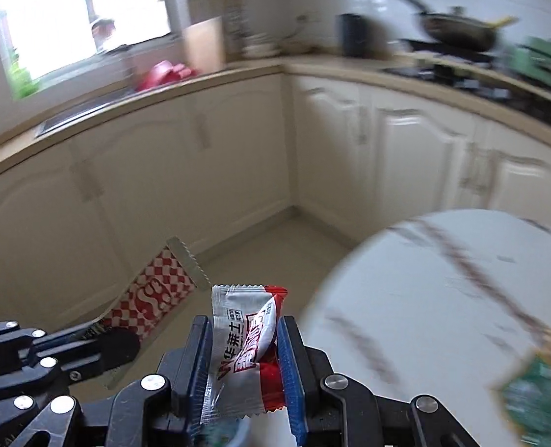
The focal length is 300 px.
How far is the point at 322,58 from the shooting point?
46.97 inches

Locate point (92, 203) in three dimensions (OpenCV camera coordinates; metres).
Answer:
(-0.567, -0.072, 0.827)

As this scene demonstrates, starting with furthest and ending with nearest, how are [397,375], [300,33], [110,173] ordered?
[300,33] > [110,173] > [397,375]

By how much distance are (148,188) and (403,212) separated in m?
0.847

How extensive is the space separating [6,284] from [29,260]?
0.131m

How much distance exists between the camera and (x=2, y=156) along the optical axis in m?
0.622

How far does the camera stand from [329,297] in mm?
256

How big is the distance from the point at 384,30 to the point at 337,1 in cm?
31.2

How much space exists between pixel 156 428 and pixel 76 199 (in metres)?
0.934

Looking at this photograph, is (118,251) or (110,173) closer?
(110,173)

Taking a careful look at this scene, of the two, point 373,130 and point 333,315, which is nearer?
point 333,315

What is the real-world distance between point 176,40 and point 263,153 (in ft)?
2.277

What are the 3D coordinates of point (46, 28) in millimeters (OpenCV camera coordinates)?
(-1014, -956, 888)

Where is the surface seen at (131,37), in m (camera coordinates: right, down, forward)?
(-0.677, -0.954, 1.187)

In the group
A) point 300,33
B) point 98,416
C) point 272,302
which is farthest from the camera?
point 300,33

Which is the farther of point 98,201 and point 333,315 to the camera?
point 98,201

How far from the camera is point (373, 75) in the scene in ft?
2.621

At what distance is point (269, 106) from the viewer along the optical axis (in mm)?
1113

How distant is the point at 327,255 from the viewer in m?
1.257

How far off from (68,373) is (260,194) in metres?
1.205

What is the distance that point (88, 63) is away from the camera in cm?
106.6

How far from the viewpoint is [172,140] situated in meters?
0.927

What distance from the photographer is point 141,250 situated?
102.3cm
